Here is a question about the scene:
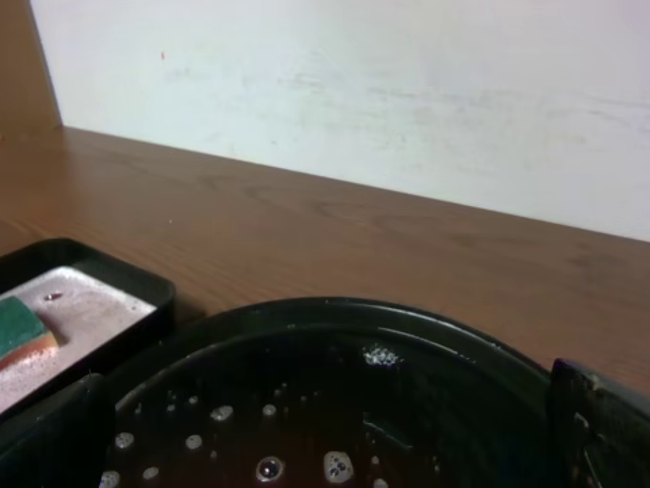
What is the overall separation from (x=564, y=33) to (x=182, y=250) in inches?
19.00

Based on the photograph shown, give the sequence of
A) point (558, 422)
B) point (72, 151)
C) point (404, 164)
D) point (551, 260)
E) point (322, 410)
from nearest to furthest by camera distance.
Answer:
point (558, 422)
point (322, 410)
point (551, 260)
point (404, 164)
point (72, 151)

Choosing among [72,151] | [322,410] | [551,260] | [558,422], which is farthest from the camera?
[72,151]

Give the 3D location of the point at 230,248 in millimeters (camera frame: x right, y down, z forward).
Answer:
(-107, 5, 497)

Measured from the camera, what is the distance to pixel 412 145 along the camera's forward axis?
606mm

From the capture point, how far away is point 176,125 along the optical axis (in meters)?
0.797

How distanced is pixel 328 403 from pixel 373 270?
7.21 inches

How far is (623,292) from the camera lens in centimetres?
43.3

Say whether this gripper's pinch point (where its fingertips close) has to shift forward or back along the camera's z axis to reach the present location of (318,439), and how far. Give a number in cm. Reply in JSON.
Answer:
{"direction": "forward", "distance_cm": 18.8}

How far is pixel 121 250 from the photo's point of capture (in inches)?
19.31

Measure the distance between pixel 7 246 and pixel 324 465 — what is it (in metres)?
0.452

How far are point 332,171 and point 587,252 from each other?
36.1 cm

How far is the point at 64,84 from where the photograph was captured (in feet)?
2.957

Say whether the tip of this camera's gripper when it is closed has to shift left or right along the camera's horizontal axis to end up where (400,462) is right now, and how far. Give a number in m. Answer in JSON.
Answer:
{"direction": "right", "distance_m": 0.048}

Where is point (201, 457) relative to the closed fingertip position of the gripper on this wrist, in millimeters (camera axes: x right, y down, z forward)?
(-75, 98, 175)

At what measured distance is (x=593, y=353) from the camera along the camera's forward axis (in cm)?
35.9

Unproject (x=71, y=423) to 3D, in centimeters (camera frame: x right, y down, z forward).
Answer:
(-4.7, 3.3, 8.0)

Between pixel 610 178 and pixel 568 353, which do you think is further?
pixel 610 178

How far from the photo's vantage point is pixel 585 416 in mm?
83

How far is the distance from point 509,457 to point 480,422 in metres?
0.028

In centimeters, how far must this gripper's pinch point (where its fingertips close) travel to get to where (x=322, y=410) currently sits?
22.4

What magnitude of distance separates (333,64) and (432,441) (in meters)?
0.502

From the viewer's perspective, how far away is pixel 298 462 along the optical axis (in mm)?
269

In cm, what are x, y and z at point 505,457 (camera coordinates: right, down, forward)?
(11.3, 13.3, 27.4)

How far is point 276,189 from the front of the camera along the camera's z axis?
2.130ft

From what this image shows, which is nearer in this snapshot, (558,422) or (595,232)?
(558,422)

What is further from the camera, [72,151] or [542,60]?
[72,151]
